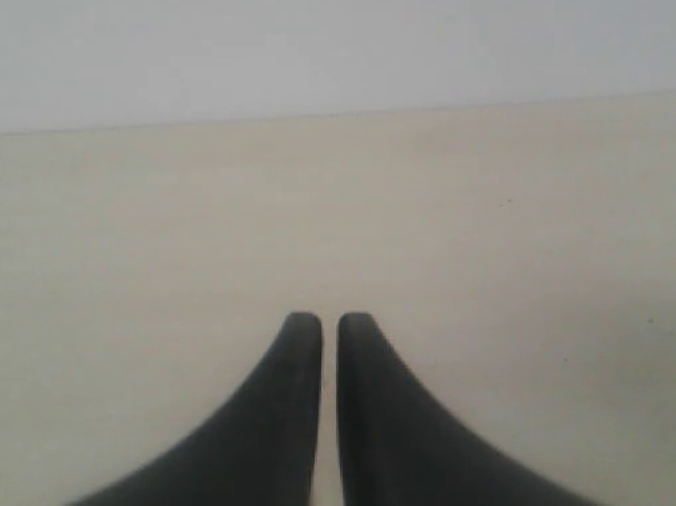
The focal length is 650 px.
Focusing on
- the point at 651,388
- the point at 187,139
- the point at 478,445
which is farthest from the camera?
the point at 187,139

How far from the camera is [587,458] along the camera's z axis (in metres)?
0.33

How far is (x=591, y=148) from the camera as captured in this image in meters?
0.58

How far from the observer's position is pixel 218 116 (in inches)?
26.24

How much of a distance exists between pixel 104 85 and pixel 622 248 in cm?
49.1

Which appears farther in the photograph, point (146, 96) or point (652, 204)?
point (146, 96)

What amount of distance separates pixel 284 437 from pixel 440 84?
623 mm

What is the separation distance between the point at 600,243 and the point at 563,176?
97 mm

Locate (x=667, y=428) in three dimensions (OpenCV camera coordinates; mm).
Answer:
(165, 87, 339)

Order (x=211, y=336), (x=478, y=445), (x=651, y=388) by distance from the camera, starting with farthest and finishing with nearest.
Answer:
(x=211, y=336)
(x=651, y=388)
(x=478, y=445)

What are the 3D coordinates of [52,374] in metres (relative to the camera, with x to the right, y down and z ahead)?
(-0.167, 0.071, 0.394)

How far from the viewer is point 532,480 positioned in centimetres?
6.8

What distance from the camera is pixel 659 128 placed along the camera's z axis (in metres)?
0.61

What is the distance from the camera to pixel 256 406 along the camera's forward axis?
8.3cm

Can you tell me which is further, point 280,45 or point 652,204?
point 280,45

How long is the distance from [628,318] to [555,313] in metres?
0.04

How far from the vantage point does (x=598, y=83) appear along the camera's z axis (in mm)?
666

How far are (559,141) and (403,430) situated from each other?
0.57 m

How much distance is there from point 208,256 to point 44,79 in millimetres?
299

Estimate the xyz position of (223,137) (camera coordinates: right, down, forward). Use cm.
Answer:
(-11.4, -11.4, 64.3)

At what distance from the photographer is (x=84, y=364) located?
400mm

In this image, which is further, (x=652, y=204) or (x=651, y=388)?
(x=652, y=204)

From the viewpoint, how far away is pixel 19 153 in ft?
2.08
